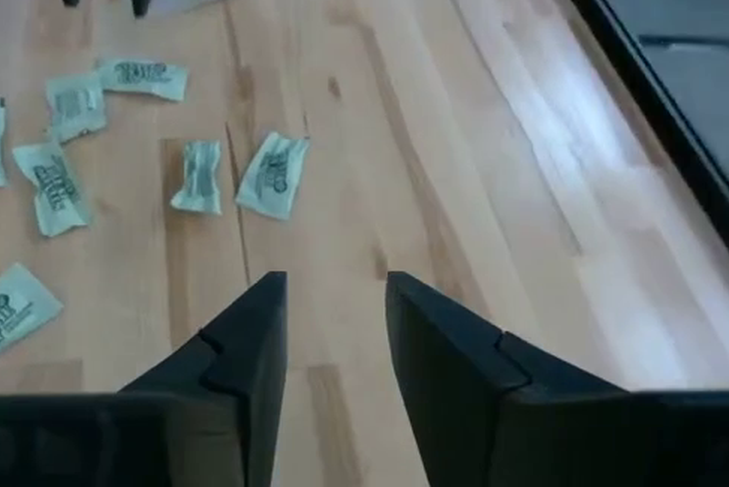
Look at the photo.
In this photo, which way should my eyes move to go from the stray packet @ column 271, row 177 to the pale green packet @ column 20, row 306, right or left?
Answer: left
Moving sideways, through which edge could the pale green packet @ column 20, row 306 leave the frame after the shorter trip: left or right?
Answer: left
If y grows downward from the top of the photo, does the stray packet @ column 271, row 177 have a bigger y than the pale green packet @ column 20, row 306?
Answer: no
